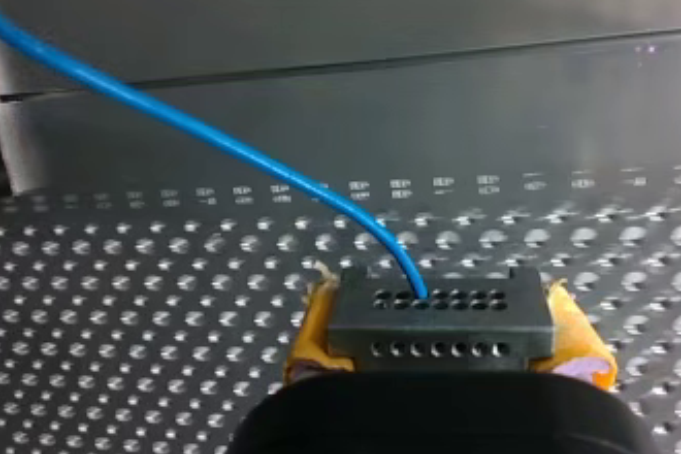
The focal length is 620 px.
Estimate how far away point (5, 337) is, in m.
0.36
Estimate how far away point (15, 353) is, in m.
0.36
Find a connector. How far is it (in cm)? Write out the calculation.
Pixel: (440, 310)
Endpoints: (329, 318), (549, 318)
Size in pixels = 549 - 329 = 220 px
Real size ≈ 4.1 cm
Distance from the camera = focal length * real size / size in pixels = 620 * 4.1 / 220 = 11.6 cm
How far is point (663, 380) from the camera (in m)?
0.28
